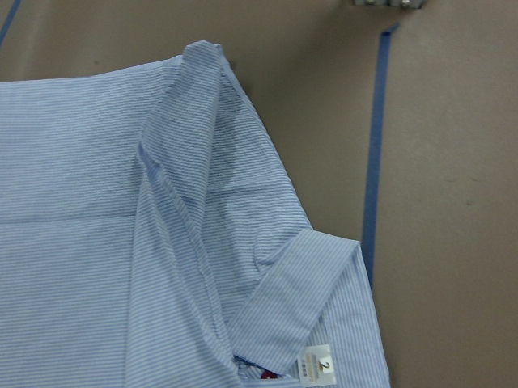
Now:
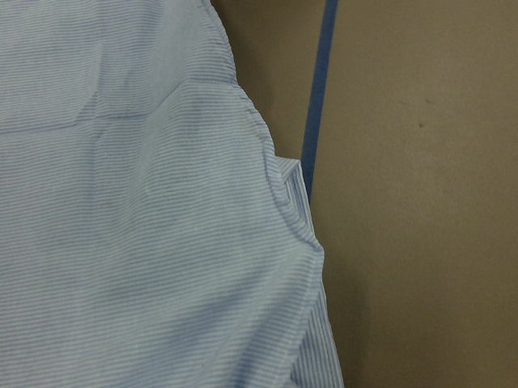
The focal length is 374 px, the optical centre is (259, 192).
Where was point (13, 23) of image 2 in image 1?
[90, 102]
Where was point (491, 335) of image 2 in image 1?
out of view
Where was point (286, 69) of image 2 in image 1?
[342, 147]
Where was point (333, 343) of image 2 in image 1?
out of view
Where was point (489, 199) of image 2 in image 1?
out of view
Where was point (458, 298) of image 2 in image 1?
[506, 366]
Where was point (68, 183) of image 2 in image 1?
[156, 259]
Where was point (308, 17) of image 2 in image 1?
[360, 95]
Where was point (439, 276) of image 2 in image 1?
[489, 346]
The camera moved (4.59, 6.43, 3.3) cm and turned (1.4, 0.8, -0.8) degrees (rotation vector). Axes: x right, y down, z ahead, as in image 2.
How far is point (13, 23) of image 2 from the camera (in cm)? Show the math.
Match in image 1: (90, 102)
Lens distortion: small
With the camera's turn undone = (90, 102) rotated by (-1.4, -0.8, 0.8) degrees = (86, 109)
Parallax in y = 109 − 23 = 86 px
Pixels from centre = 109 − 192 = -83 px
Depth = (focal length × move down − pixels from centre × move ahead) ÷ parallax = (374 × 6.43 − (-83) × 3.3) ÷ 86 = (2404.82 − (-273.9)) ÷ 86 = 2678.72 ÷ 86 = 31.1 cm
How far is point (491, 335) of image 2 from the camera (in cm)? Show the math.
Match in image 1: out of view, so can't triangulate
Depth ≈ 20.7 cm
